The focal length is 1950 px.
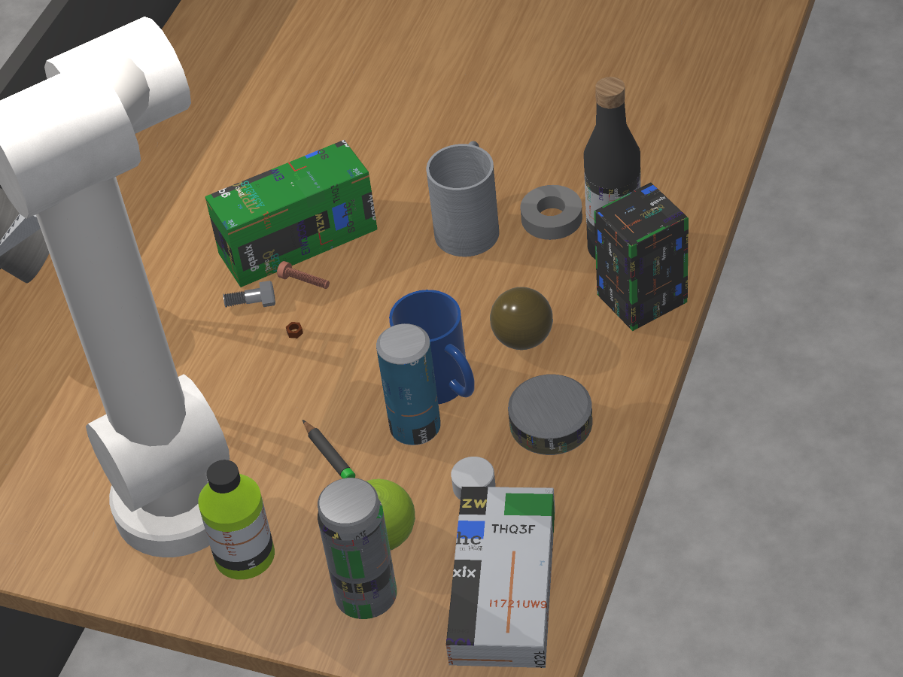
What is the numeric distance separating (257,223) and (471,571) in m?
0.50

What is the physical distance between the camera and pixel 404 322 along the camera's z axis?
202.8 centimetres

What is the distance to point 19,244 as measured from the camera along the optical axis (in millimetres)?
2042

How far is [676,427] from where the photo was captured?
2.77m

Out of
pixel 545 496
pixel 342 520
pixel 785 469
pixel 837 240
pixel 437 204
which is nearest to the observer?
pixel 342 520

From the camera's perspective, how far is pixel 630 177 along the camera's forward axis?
2061 mm

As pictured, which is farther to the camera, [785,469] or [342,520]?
[785,469]

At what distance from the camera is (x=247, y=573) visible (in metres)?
1.90

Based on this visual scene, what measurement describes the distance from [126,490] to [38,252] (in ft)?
1.08

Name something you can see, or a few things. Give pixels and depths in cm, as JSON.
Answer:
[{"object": "box", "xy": [501, 578], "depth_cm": 183.7}, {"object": "bottle", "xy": [235, 522], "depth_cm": 183.8}]

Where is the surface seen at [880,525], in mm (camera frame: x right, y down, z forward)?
(576, 252, 2627)

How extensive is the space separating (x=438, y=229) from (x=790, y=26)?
21.86 inches

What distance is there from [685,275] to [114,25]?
31.07 inches

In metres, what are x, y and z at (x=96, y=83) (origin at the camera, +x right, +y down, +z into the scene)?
(-0.291, -0.210, 1.604)

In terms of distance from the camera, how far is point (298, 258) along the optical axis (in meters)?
2.19

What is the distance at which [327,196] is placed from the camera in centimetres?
214.5

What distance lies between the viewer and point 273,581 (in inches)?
74.78
